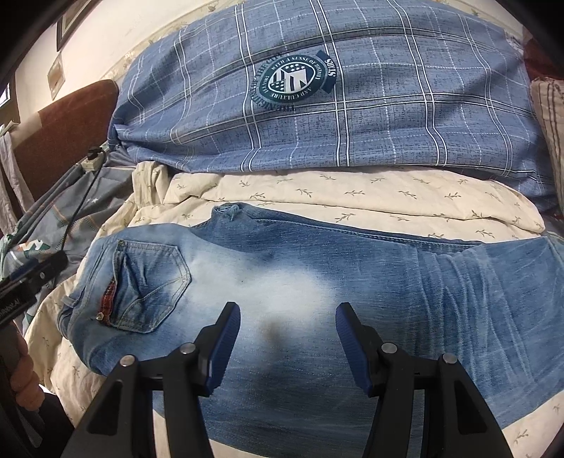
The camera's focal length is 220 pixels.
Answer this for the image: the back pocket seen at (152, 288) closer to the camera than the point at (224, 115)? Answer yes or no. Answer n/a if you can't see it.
Yes.
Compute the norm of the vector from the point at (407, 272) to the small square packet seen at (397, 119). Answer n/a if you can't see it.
n/a
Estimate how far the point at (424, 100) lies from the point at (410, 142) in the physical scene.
Roughly 0.094 m.
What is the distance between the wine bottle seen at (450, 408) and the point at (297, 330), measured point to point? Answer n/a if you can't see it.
n/a
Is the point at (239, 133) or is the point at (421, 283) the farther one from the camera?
The point at (239, 133).
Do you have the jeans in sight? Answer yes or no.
Yes.
